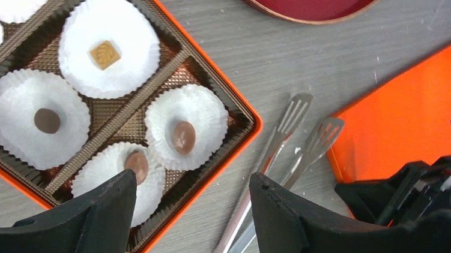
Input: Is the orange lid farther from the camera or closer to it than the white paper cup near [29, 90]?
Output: farther
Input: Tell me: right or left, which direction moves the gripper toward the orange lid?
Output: right
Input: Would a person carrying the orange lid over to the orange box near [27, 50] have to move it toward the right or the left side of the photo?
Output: left
